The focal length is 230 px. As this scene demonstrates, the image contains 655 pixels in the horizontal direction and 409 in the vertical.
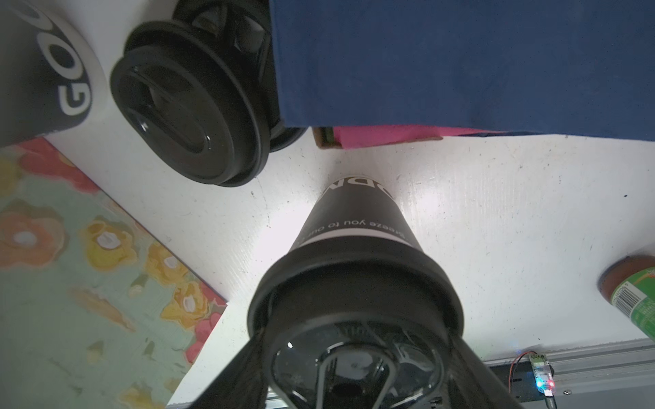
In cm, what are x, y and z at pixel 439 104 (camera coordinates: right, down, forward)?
(4.3, -4.8, 10.8)

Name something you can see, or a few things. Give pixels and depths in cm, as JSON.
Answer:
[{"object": "coffee cup", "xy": [354, 227], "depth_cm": 8.6}]

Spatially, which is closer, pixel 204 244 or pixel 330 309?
pixel 330 309

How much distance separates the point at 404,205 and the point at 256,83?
0.131m

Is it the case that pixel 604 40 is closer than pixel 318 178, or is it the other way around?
pixel 604 40

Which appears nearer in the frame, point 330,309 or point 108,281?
point 330,309

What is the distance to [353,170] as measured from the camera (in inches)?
6.92

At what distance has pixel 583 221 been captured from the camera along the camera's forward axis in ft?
0.632

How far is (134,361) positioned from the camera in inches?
6.35

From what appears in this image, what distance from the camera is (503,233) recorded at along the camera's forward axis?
19.9 centimetres

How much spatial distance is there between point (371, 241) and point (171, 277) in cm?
21.5

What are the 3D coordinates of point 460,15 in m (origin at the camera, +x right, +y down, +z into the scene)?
(0.047, -0.078, 0.096)

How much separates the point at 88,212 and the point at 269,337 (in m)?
0.201

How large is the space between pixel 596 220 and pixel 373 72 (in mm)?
227

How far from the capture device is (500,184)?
0.180 meters

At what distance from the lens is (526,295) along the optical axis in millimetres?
231

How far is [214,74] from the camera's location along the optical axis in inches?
4.73

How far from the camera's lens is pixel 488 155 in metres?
0.170
